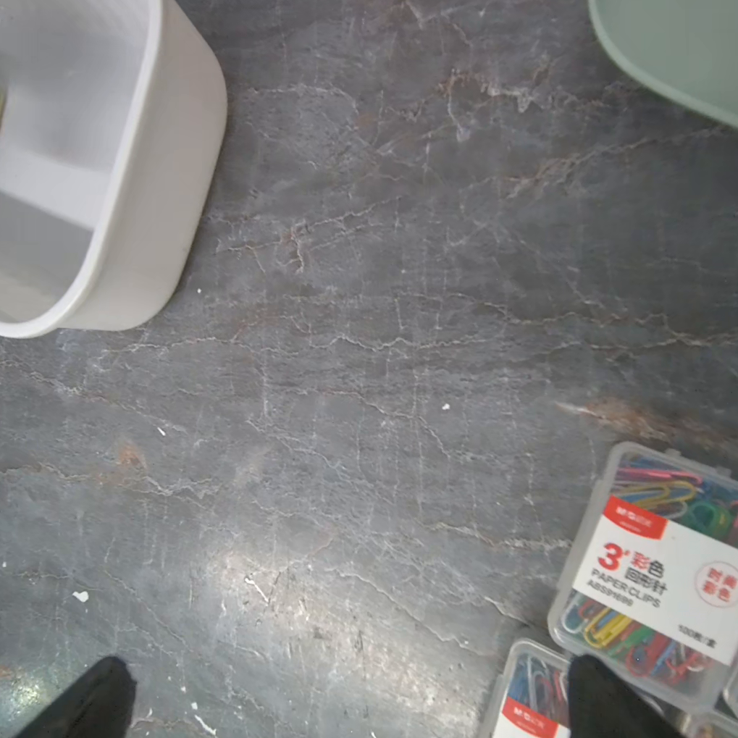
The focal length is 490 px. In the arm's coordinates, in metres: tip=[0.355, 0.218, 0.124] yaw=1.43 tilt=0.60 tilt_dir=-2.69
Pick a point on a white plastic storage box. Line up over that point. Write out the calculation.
White plastic storage box: pixel (62, 250)
Going straight down, the gripper lands at: (451, 533)
Offset right in the image: about -0.222 m
Offset up in the image: about 0.131 m
Image right, in the arm's axes = (cos(yaw), sin(yaw)) = (cos(1.43), sin(1.43)) = (0.140, 0.990)
Image up, in the arm's axes = (-sin(yaw), cos(yaw)) = (-0.990, 0.140)
Move = offset right * image right + offset up * image up = -0.222 * (0.140, 0.990) + 0.131 * (-0.990, 0.140) = (-0.161, -0.201) m
New position = tip + move = (0.355, 0.218) + (-0.161, -0.201) = (0.194, 0.017) m
Length of the move = sqrt((-0.161)^2 + (-0.201)^2) = 0.258 m
Already lined up (within 0.02 m)? 0.258 >= 0.02, so no
